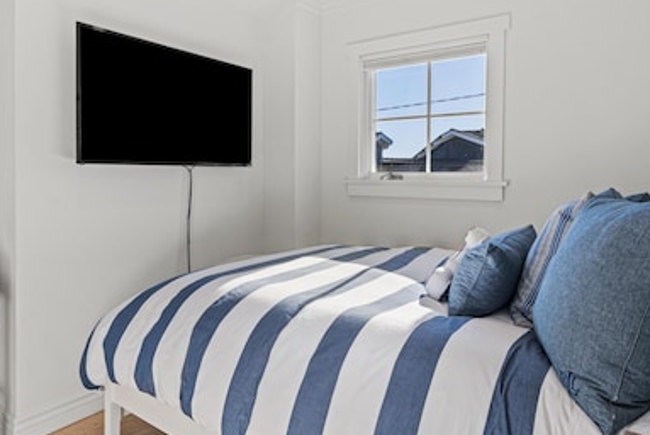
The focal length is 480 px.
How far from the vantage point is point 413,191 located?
304 cm

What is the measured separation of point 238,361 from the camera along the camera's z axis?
1510mm

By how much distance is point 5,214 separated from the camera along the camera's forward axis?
7.03 feet

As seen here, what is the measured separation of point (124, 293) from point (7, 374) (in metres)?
0.62

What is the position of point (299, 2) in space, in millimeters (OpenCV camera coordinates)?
(-174, -1462, 3112)

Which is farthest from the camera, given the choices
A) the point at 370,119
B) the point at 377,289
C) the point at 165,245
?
the point at 370,119

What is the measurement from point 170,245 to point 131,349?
1081mm

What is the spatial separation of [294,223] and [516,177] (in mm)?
1441

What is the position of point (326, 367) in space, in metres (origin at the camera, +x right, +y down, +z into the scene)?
(0.00, 0.41, 1.35)

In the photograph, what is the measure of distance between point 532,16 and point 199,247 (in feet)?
7.76

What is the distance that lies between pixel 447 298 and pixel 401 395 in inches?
20.2

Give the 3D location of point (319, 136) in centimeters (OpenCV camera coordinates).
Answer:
(-4, -59, 340)

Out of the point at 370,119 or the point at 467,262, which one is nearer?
the point at 467,262

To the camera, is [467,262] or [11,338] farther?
[11,338]

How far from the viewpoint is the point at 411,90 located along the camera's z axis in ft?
10.3

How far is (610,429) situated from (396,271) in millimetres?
1141

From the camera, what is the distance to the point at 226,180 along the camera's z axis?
316cm

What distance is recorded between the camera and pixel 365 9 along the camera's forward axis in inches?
123

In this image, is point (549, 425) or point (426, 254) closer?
point (549, 425)

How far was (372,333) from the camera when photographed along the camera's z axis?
1363mm

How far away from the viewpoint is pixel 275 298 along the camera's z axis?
5.35ft

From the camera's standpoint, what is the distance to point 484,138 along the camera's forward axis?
2.82m

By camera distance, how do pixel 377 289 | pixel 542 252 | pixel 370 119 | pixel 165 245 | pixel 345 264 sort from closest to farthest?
pixel 542 252 < pixel 377 289 < pixel 345 264 < pixel 165 245 < pixel 370 119
